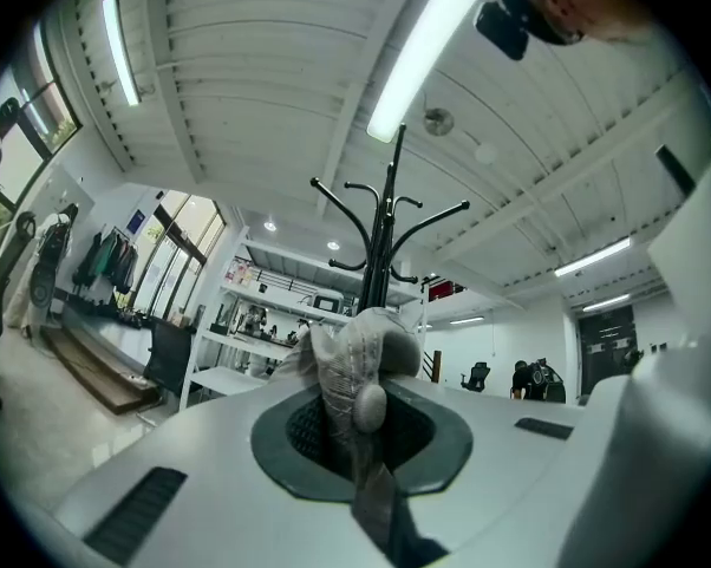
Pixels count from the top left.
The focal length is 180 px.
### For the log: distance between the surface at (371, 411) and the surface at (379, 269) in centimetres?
28.1 cm.

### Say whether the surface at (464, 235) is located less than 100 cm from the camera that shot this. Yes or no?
No.

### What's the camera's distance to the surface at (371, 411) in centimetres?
7.8 cm.

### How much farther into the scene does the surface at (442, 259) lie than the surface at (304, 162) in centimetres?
93.2 cm.

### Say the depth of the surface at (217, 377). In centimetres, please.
109.4 cm.

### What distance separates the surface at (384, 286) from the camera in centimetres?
33.3 cm.

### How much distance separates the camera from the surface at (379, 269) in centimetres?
34.0 cm.

